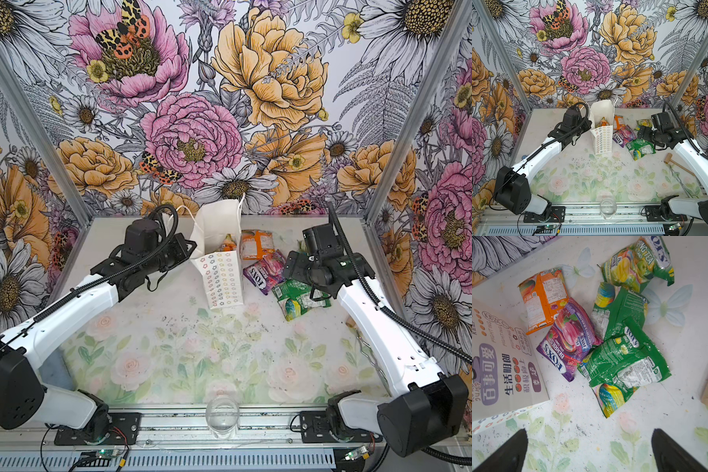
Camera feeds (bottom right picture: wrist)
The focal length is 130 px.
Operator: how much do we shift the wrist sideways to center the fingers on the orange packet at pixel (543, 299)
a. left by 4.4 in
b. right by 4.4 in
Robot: a
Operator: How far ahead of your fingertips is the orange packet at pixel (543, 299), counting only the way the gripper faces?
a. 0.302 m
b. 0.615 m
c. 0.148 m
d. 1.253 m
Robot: a
